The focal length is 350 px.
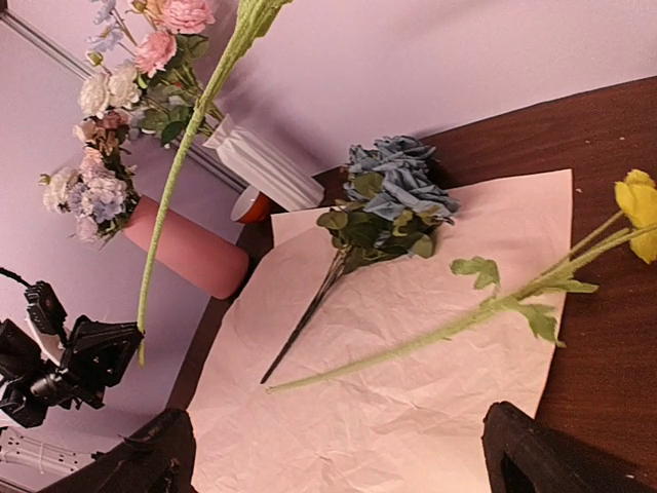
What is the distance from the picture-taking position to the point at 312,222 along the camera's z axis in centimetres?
62.6

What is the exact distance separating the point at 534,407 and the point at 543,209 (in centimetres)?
20.1

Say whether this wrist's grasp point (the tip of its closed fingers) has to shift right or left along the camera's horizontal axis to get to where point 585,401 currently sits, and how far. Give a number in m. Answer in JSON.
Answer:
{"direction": "right", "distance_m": 0.194}

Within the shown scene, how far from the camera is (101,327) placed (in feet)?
1.03

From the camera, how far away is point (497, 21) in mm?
327

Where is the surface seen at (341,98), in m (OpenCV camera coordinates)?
(0.014, -0.243, 0.546)

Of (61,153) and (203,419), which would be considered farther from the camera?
(61,153)

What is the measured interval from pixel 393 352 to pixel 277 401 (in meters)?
0.19

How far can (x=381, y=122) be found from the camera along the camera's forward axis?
56.1 centimetres

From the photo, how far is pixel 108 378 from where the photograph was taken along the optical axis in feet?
1.02

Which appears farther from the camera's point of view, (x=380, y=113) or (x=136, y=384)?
(x=136, y=384)

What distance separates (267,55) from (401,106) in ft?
0.78

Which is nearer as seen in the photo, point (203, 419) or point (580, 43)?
point (580, 43)

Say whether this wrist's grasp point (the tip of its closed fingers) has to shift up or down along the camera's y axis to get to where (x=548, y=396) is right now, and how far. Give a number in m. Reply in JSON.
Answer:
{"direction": "down", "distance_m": 0.069}

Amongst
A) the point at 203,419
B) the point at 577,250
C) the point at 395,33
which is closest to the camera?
the point at 577,250

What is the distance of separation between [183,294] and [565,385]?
82.6cm

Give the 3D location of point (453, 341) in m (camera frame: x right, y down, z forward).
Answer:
(0.118, 0.096, 0.320)

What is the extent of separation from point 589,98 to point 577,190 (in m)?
0.15

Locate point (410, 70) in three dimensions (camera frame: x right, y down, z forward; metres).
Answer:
(0.110, -0.248, 0.448)

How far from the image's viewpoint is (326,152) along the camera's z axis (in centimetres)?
68.3

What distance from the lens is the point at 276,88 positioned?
57.5 cm

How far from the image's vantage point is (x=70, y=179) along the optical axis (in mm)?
565

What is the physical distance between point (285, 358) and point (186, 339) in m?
0.45

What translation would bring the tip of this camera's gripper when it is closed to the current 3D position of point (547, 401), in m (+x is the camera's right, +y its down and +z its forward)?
(0.172, 0.072, 0.133)

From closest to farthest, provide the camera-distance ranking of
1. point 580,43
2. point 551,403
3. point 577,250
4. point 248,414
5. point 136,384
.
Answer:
point 551,403, point 577,250, point 580,43, point 248,414, point 136,384

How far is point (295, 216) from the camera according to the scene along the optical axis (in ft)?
2.18

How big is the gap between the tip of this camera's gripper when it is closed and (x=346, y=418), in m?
0.29
